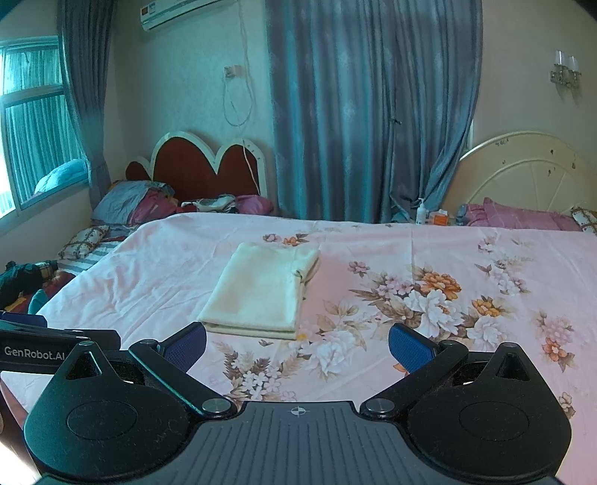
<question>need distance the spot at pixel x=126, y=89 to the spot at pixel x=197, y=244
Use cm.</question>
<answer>224.6cm</answer>
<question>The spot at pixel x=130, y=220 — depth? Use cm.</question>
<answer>164.6cm</answer>
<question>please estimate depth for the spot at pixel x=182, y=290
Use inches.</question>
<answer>24.1in</answer>
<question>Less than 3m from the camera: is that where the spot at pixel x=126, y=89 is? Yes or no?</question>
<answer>yes</answer>
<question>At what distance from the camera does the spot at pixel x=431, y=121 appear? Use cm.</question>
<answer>149.6cm</answer>
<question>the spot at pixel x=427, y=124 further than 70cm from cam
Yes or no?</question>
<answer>yes</answer>
